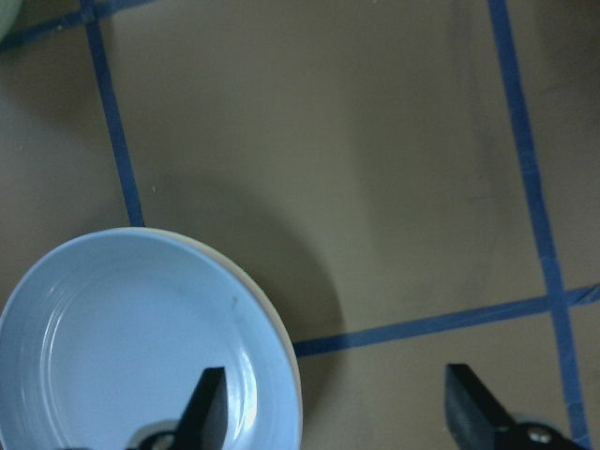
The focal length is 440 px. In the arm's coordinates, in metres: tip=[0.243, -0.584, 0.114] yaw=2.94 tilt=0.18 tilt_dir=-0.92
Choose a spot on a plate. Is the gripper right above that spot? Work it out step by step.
Plate: at (113, 325)
Going straight down, the gripper lands at: (346, 317)
Offset right in the picture ≈ -0.153 m
Offset up in the picture ≈ -0.006 m
Picture right, in the arm's axes = (cos(yaw), sin(yaw)) = (cos(2.94), sin(2.94)) = (-0.980, 0.200)
Picture up, in the arm's axes = (-sin(yaw), cos(yaw)) = (-0.200, -0.980)
Move = offset right · picture right + offset up · picture up = -0.153 · (-0.980, 0.200) + (-0.006) · (-0.200, -0.980) = (0.151, -0.025) m
Goal = tip + move = (0.243, -0.584) + (0.151, -0.025) = (0.394, -0.609) m
Length of the move = √(0.151² + (-0.025)²) = 0.153 m
Lined up (within 0.02 m)? 0.153 ≥ 0.02, so no
